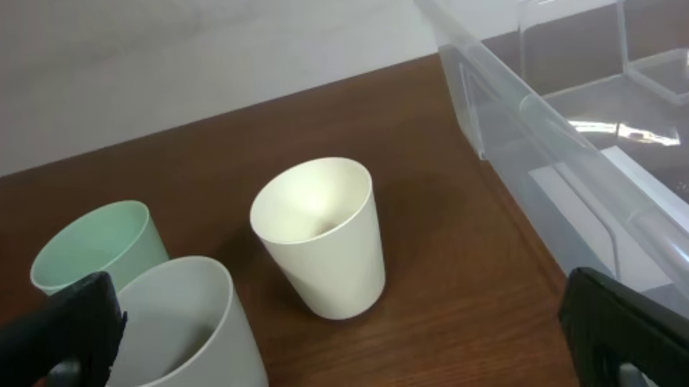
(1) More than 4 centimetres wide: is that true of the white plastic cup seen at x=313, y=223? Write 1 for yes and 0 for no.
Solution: 1
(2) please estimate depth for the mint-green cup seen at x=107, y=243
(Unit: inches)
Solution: 13.3 inches
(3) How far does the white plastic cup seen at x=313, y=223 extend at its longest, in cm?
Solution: 10.0 centimetres
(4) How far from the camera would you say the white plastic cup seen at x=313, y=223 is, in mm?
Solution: 329 millimetres
